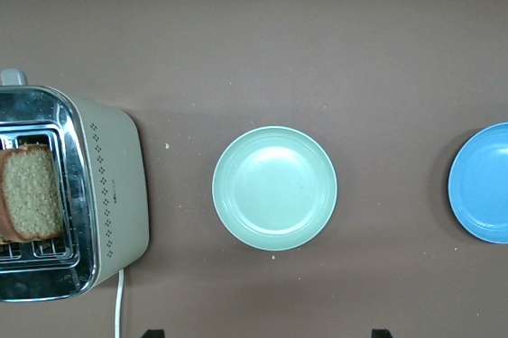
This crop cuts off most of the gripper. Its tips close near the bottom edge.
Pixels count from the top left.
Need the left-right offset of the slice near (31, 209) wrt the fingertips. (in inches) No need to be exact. About 11in to the left, I think.
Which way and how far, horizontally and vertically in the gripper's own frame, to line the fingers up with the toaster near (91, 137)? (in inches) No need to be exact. You'd move 9in to the left and 5in up.
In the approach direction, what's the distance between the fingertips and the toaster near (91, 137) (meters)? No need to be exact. Around 0.26m to go.
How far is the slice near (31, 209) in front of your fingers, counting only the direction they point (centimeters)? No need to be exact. Around 22cm forward.
